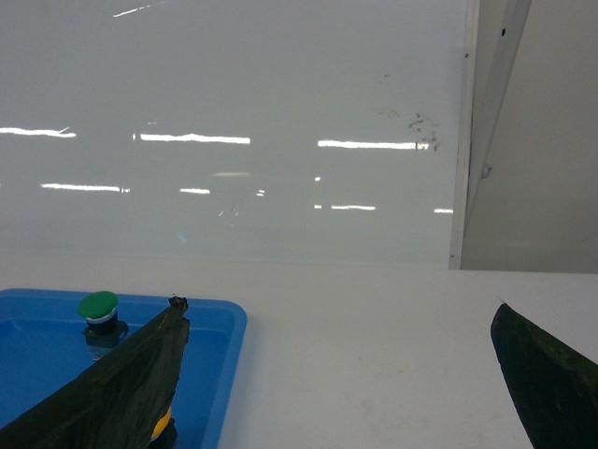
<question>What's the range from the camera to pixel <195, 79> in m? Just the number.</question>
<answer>0.566</answer>
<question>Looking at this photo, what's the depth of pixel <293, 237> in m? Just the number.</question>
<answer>0.611</answer>
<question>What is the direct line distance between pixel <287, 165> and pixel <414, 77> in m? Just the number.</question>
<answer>0.245</answer>
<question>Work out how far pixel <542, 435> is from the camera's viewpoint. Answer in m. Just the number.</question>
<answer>0.083</answer>
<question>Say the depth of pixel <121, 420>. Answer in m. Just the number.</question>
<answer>0.071</answer>
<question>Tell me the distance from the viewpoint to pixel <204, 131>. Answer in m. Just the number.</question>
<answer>0.581</answer>
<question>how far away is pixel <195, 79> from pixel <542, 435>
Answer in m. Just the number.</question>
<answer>0.601</answer>
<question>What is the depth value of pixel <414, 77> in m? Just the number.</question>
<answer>0.591</answer>
